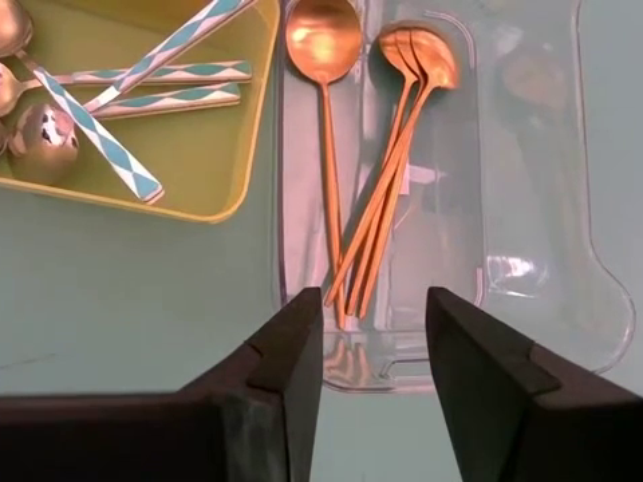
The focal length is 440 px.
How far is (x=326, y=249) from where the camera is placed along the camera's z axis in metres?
0.274

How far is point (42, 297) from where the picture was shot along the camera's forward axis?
230 millimetres

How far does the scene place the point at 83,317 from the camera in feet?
0.767

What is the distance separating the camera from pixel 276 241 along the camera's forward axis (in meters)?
0.266

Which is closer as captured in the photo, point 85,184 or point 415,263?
point 85,184

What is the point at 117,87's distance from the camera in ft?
0.765

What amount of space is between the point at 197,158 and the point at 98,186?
0.056m

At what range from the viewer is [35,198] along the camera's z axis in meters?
0.236

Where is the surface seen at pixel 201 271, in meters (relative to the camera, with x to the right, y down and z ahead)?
(-0.069, 0.017, 0.253)

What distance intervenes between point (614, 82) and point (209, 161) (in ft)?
1.105

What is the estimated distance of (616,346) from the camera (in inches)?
12.58

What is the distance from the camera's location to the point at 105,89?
244 millimetres

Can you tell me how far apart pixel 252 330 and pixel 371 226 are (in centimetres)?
9.8

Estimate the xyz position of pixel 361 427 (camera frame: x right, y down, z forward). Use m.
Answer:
(0.024, 0.113, 0.262)

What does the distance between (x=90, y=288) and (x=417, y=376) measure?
20.0 cm

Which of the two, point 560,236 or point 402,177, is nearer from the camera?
point 402,177

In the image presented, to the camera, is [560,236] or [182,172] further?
[560,236]
